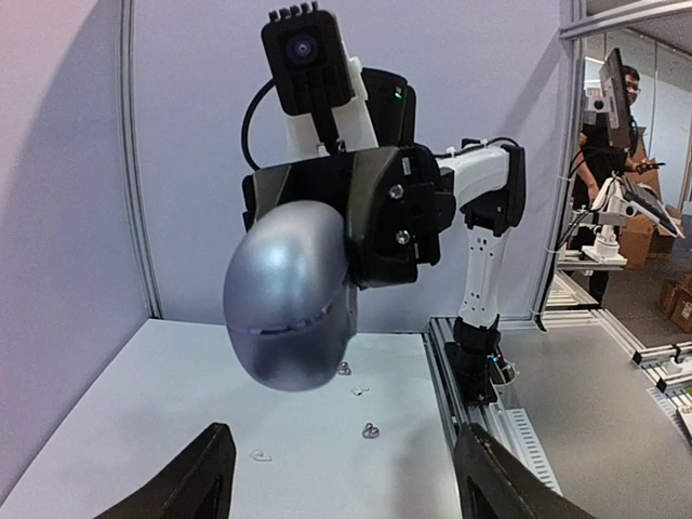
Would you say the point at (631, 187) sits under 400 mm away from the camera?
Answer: No.
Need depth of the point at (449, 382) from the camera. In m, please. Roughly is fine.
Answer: Its depth is about 0.68 m.
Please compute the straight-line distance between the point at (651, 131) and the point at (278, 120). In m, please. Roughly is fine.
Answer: Around 4.39 m.
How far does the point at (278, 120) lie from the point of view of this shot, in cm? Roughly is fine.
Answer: 74 cm, roughly.
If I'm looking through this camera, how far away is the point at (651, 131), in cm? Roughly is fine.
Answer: About 297 cm.
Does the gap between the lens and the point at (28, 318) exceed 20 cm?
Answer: Yes.
